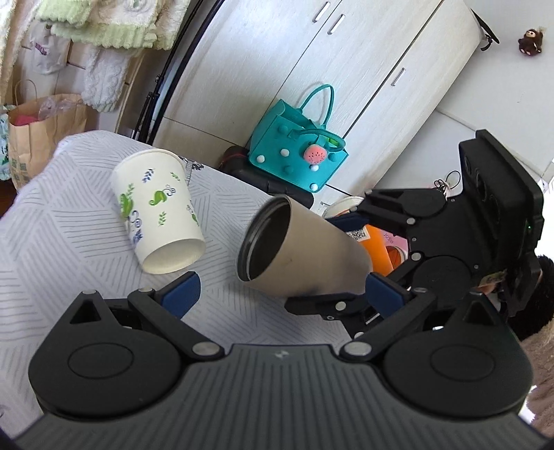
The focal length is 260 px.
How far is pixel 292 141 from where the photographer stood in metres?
0.771

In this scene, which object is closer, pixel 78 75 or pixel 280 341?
pixel 280 341

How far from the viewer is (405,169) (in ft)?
3.752

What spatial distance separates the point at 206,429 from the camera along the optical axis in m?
0.032

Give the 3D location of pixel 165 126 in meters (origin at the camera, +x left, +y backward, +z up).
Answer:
(0.401, -0.808, 0.310)

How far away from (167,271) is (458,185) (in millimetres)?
1062

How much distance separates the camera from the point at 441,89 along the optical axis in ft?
3.128

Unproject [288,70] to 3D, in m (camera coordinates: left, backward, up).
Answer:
(-0.031, -0.797, 0.499)

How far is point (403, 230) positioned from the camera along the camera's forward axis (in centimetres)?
19.2

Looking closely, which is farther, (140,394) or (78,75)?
(78,75)

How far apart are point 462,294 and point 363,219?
0.117 meters

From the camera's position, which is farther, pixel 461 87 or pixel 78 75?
pixel 461 87

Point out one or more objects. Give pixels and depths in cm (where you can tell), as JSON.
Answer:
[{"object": "orange cup", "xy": [377, 246], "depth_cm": 30.1}, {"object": "tan metal tumbler", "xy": [305, 253], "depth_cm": 16.8}, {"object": "patterned tablecloth", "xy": [69, 242], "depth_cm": 14.5}, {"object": "teal bag", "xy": [298, 156], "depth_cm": 80.7}, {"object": "paper bag", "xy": [38, 128]}]

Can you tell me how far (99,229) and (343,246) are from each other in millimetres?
195

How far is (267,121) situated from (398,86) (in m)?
0.607

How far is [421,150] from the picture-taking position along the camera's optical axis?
3.569ft

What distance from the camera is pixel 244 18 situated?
0.640 m

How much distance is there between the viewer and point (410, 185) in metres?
1.097
